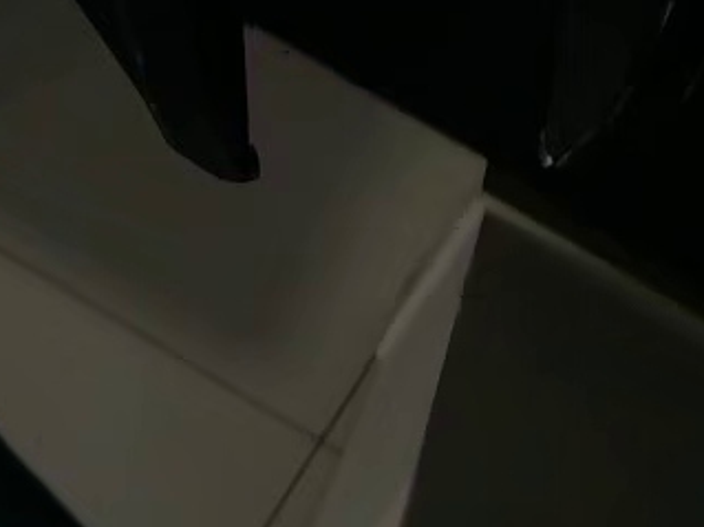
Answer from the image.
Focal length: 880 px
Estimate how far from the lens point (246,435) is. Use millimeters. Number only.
870
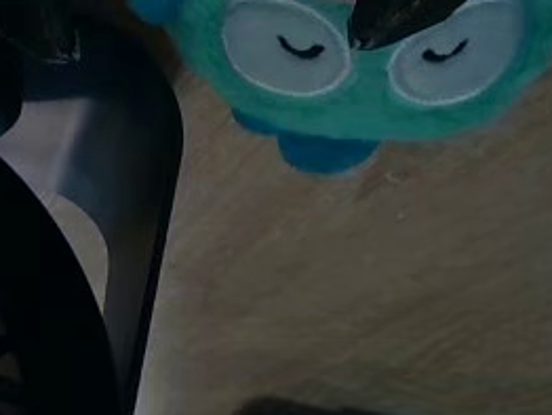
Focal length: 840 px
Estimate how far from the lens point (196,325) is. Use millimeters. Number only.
314
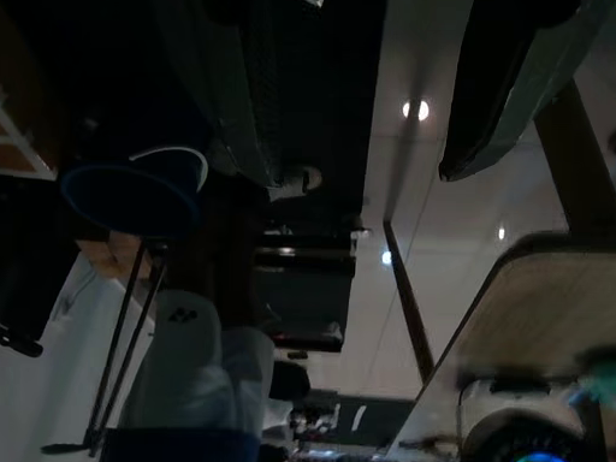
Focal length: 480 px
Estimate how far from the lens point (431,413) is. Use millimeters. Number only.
703
